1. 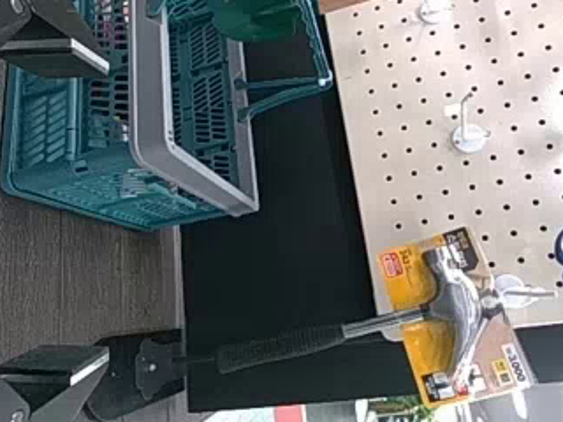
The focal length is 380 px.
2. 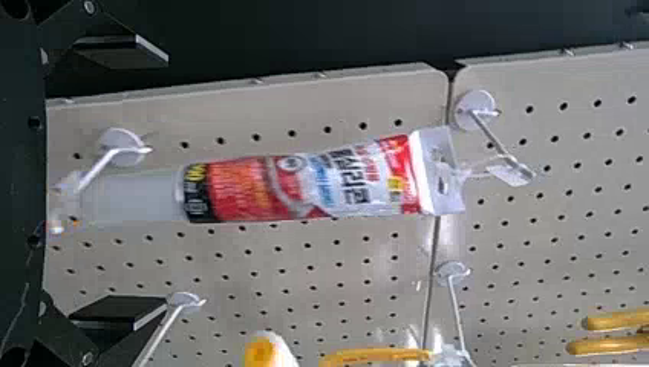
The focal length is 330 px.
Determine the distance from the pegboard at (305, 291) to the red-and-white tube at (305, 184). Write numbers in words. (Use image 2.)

two hundred twelve millimetres

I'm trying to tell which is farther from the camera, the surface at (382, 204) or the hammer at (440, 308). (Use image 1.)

the surface at (382, 204)

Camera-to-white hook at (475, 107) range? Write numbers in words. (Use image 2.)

two hundred seventy millimetres

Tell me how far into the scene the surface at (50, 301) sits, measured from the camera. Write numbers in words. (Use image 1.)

three hundred forty-two millimetres

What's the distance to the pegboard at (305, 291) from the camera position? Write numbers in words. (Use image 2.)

three hundred fifty-three millimetres

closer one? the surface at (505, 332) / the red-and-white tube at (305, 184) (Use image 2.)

the red-and-white tube at (305, 184)

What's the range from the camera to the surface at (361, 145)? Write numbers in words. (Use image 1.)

four hundred sixty-seven millimetres

